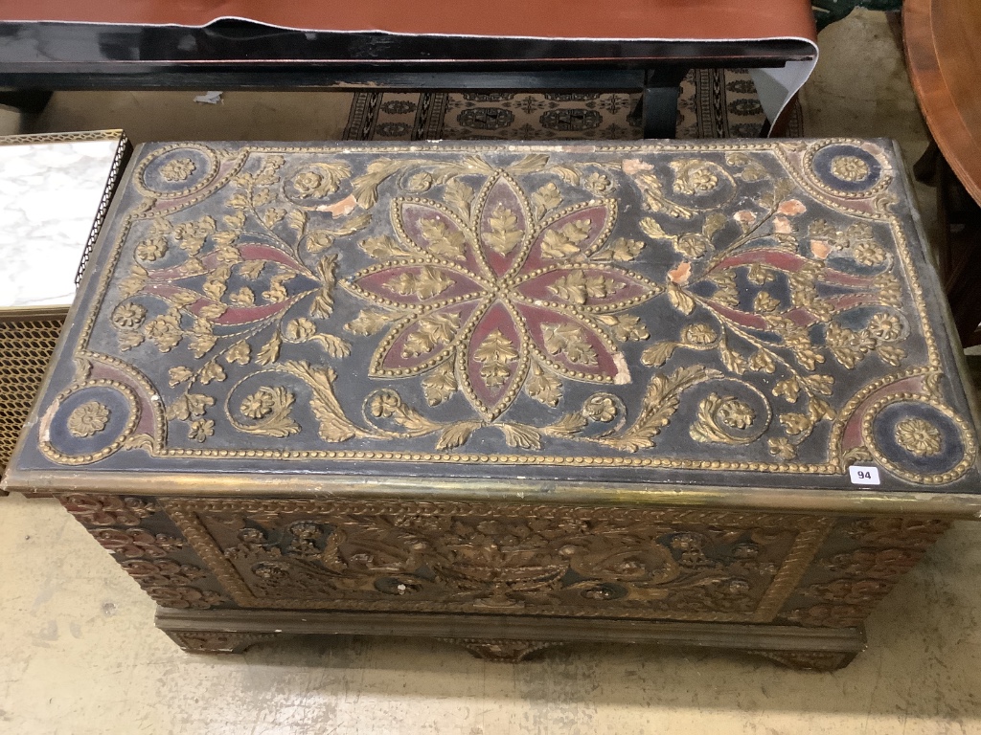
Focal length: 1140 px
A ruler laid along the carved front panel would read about 0.7 metres.
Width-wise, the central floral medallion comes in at 0.4 metres.
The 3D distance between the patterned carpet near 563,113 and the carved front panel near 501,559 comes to 1.1 metres.
